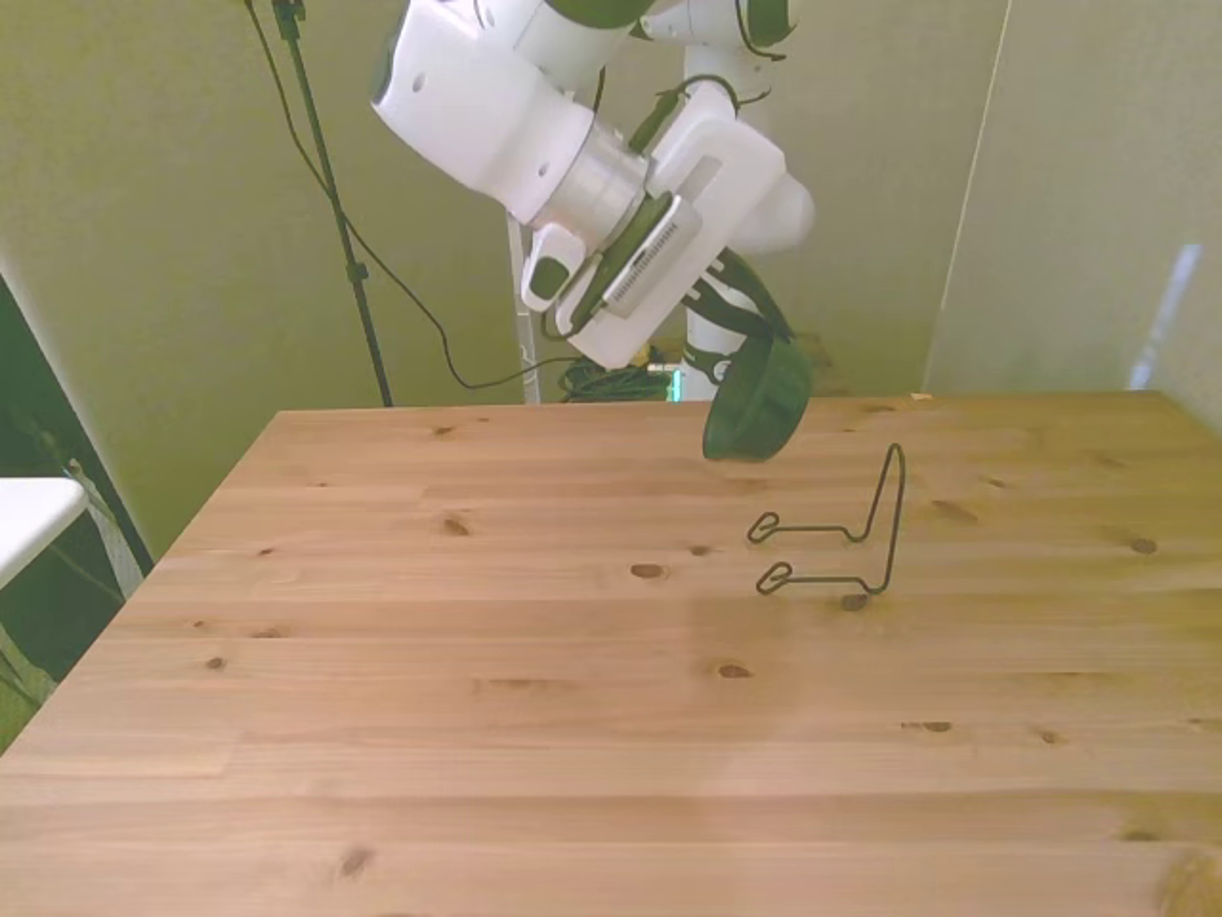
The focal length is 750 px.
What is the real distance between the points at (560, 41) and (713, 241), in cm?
16.2
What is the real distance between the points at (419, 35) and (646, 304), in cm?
22.5
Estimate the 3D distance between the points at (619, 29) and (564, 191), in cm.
11.2
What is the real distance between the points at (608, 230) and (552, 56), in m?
0.116
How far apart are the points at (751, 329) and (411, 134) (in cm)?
27.7
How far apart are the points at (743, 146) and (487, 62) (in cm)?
16.9
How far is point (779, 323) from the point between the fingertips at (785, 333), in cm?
2.0
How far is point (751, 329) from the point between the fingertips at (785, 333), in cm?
3.4
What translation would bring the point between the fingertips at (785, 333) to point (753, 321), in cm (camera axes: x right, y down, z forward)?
-3.0, -0.5, -2.0
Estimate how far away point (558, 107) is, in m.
0.473
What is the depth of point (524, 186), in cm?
48.0
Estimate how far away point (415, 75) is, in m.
0.438
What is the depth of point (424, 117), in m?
0.451
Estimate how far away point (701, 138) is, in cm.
48.8
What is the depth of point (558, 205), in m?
0.484
